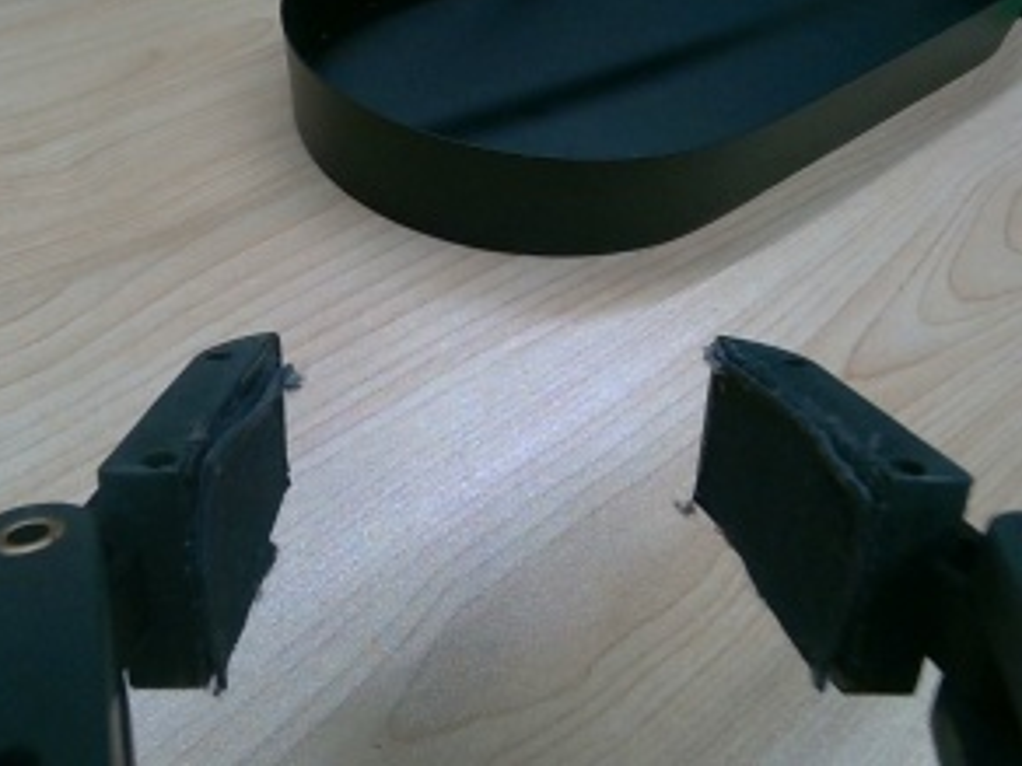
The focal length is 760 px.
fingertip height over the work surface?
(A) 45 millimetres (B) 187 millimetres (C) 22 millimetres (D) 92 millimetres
A
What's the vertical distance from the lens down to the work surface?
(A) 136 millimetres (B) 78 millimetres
A
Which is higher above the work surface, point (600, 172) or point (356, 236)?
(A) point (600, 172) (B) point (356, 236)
A
